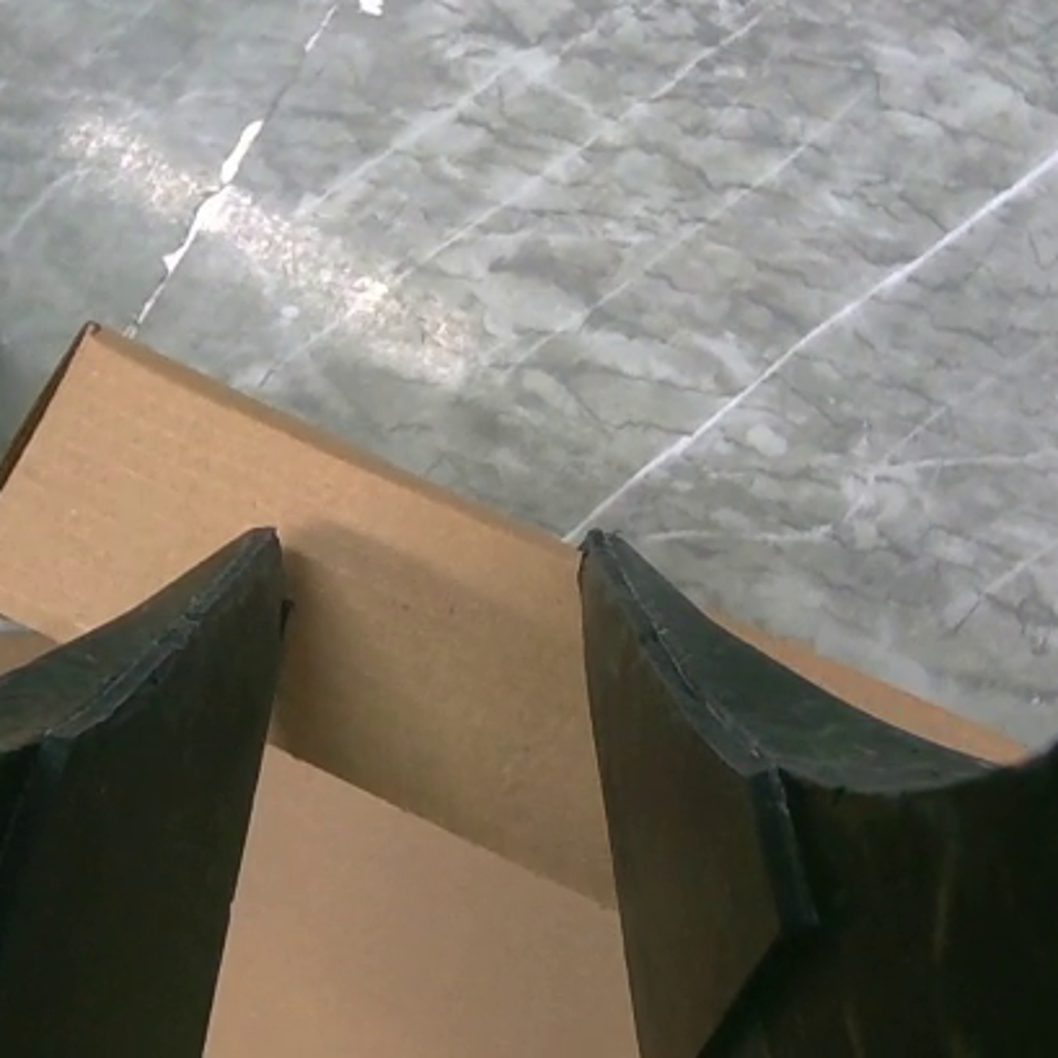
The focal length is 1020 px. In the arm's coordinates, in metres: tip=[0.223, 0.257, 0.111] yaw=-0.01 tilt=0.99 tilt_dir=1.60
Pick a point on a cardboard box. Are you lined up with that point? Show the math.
Cardboard box: pixel (428, 883)
Where the gripper would land if it went straight down: (432, 557)
Gap right in the image ≈ -0.010 m
Gap up in the image ≈ -0.078 m
Image right, in the arm's axes = (cos(yaw), sin(yaw)) = (cos(-0.01), sin(-0.01)) = (1.000, -0.010)
Image up, in the arm's axes = (-sin(yaw), cos(yaw)) = (0.010, 1.000)
Move = gap right * image right + gap up * image up = -0.010 * (1.000, -0.010) + (-0.078) * (0.010, 1.000) = (-0.011, -0.078) m
Target = tip + move = (0.223, 0.257) + (-0.011, -0.078) = (0.212, 0.179) m
Length of the move = sqrt((-0.011)^2 + (-0.078)^2) = 0.079 m
Lined up (within 0.02 m)? 0.079 >= 0.02, so no
